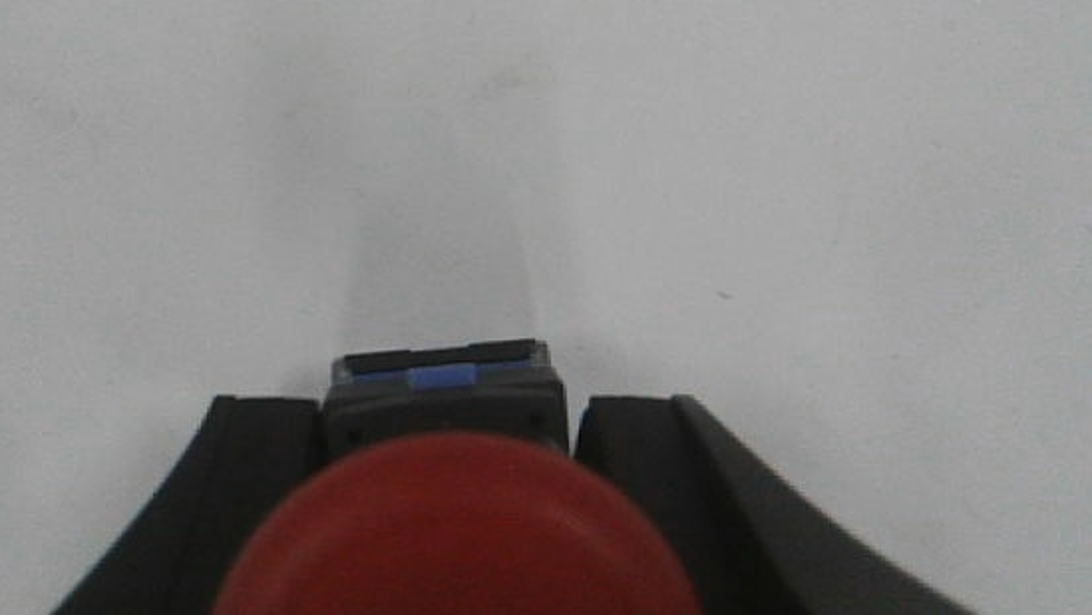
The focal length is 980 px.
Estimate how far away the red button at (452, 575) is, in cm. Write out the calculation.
Actual size ~ 3.6 cm
Endpoints: (229, 575), (685, 575)
Apparent size = 685 - 229 = 456 px
Distance from the camera = focal length * actual size / apparent size = 980 * 3.6 / 456 = 7.7 cm
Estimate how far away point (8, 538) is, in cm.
14.7
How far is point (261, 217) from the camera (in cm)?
14.8
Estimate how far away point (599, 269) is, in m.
0.15
